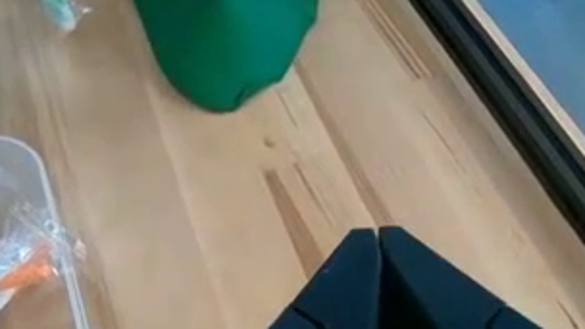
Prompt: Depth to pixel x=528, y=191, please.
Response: 33.5 cm

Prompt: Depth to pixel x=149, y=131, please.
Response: 35.5 cm

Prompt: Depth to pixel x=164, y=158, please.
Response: 34.5 cm

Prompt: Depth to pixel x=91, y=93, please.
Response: 37.0 cm

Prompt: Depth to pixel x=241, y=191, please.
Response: 33.4 cm

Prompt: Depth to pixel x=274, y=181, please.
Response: 33.8 cm

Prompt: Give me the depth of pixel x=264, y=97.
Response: 37.0 cm

